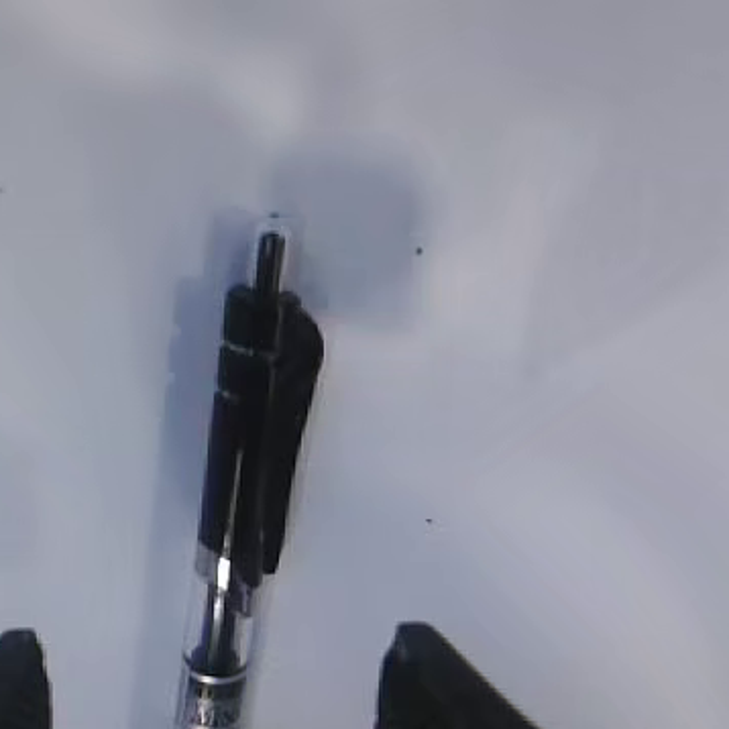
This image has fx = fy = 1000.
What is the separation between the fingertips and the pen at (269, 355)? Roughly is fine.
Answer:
2 inches
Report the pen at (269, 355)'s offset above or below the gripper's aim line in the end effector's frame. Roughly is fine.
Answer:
up: 1 inch
